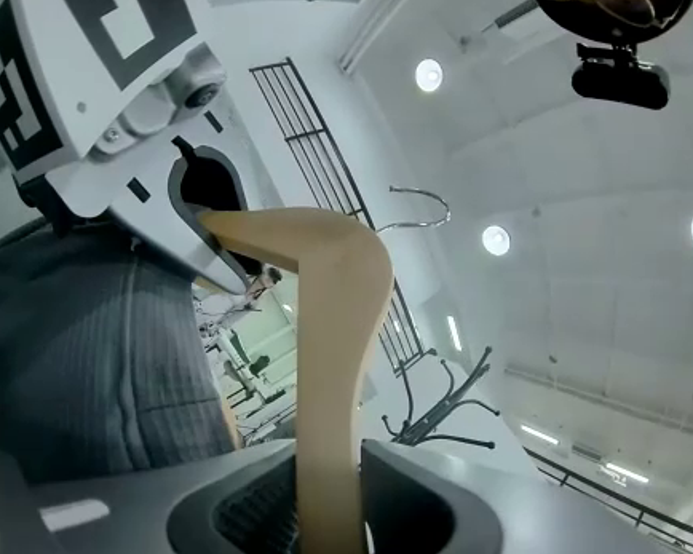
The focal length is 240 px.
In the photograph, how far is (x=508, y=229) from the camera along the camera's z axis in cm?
413.2

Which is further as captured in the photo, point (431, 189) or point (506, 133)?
point (431, 189)

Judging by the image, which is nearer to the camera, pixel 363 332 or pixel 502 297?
pixel 363 332

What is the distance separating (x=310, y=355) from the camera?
99 millimetres

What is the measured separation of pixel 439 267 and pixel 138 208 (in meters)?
5.688

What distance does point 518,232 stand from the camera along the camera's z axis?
401.2cm

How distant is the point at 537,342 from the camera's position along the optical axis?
428.4 cm

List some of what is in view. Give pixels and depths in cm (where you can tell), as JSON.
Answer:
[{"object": "coat rack", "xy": [441, 412], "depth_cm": 65.6}, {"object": "hanger", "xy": [328, 414]}]

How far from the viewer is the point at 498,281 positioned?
15.037 ft

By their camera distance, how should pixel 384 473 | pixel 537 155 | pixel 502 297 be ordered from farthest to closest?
pixel 502 297 → pixel 537 155 → pixel 384 473

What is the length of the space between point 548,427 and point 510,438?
425.6 cm

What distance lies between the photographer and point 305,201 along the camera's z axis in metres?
4.212

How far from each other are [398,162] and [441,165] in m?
0.855

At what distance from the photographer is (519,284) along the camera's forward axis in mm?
4286

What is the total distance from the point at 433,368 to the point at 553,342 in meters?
2.730

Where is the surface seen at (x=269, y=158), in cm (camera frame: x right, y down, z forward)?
(-130.5, -205.9, 397.0)

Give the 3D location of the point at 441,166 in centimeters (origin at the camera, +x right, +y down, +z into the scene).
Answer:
(186.7, -224.9, 458.8)

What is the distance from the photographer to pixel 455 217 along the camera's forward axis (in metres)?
4.787
